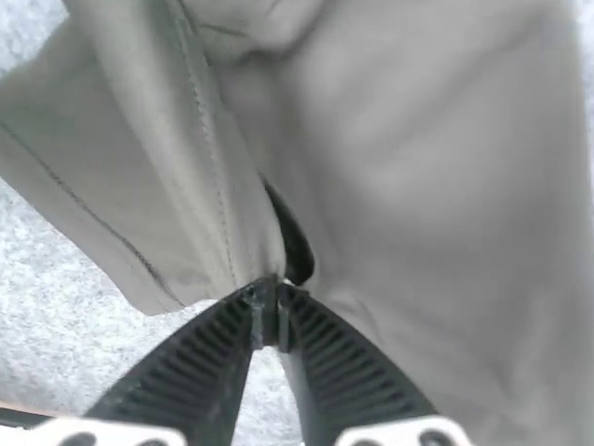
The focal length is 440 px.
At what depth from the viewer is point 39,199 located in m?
0.189

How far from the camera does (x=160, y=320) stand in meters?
0.219

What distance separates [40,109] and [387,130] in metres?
0.133

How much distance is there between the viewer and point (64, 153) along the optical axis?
175mm

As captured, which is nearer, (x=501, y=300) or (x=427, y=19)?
(x=427, y=19)

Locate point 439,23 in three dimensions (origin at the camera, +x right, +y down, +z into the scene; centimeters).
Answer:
(4.8, -6.8, 14.8)

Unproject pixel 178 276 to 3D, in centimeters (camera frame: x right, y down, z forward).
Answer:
(-5.2, 2.3, 19.3)

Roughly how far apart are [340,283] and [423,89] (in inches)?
3.52

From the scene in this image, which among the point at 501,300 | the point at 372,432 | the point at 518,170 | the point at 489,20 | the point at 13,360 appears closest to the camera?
the point at 372,432

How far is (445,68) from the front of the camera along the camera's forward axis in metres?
0.155

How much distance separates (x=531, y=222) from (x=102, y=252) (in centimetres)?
18.5

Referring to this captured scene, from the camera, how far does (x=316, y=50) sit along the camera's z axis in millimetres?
153

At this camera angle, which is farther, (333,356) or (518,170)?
(518,170)

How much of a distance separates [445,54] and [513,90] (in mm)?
29

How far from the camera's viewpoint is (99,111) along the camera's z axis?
16.5cm

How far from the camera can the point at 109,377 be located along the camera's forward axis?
0.778ft

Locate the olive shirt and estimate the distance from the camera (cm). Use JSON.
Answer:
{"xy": [403, 183], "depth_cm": 17.3}

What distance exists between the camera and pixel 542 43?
0.151 meters
